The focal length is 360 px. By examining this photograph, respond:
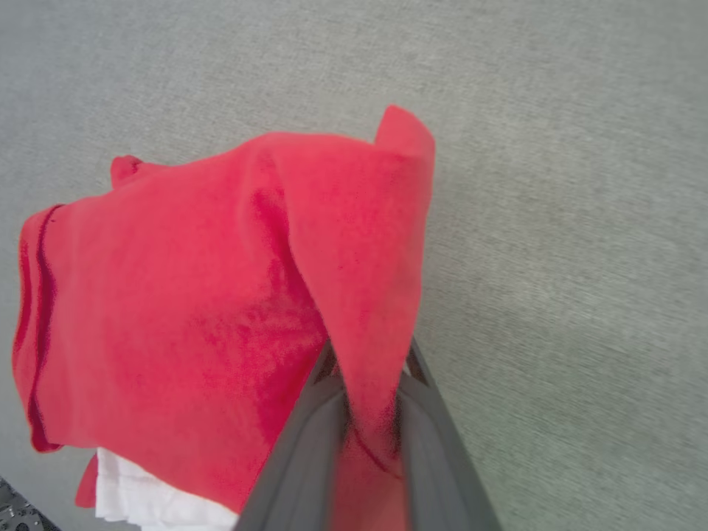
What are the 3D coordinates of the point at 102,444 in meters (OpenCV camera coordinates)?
(-0.095, 0.068, 0.138)

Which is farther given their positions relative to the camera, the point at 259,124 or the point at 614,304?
the point at 259,124

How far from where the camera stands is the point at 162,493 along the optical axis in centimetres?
14.4

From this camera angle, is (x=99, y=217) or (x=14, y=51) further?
(x=14, y=51)

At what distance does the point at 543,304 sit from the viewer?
0.154 metres

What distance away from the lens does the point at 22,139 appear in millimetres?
247

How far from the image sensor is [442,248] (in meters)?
0.167

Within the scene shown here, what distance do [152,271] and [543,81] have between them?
0.198 m

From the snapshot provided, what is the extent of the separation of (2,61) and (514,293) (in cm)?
41.0

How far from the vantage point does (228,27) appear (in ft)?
0.746

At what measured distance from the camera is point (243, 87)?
0.211m

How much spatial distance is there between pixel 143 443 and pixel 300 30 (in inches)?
8.85

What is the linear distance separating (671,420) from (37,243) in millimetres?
283

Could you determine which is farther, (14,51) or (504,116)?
(14,51)

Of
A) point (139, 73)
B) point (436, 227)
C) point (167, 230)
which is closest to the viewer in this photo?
point (167, 230)

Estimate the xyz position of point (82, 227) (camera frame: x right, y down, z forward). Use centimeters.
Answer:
(-11.4, -1.6, 15.3)

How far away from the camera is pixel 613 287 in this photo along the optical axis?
0.492 feet

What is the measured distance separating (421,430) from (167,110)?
23.4cm

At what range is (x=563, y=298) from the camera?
0.153m

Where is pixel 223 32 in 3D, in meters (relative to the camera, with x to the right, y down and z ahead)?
(-0.082, -0.147, 0.227)

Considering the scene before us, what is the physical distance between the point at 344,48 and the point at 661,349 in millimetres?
216

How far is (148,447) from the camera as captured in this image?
0.413ft

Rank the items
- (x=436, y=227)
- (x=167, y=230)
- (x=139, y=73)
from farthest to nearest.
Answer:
(x=139, y=73) > (x=436, y=227) > (x=167, y=230)
